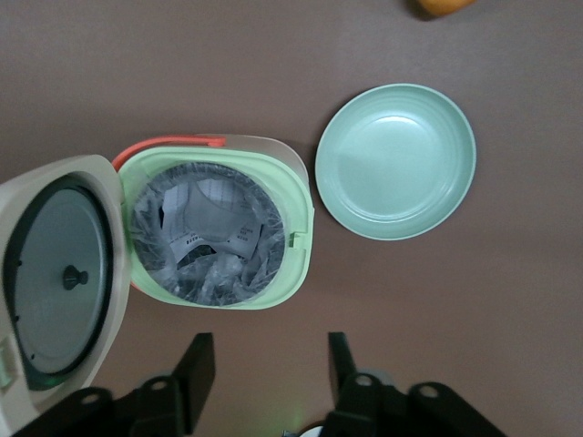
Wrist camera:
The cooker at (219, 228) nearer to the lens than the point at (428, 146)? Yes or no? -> Yes.
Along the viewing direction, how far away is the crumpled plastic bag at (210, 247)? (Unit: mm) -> 348
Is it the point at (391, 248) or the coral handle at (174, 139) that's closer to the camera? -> coral handle at (174, 139)
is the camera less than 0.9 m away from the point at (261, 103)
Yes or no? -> Yes.
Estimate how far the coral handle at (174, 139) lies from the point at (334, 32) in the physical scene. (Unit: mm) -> 235
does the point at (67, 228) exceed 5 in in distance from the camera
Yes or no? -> Yes.
